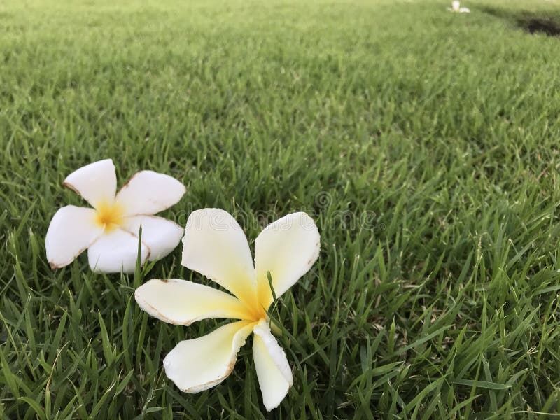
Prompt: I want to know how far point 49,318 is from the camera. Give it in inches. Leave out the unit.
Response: 9.4

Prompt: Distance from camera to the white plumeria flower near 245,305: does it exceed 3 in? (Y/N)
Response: Y

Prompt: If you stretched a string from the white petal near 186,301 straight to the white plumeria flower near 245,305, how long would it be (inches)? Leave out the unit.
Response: 0.8

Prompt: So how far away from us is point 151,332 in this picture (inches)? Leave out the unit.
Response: 9.1

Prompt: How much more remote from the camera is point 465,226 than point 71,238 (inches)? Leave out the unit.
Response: 2.1

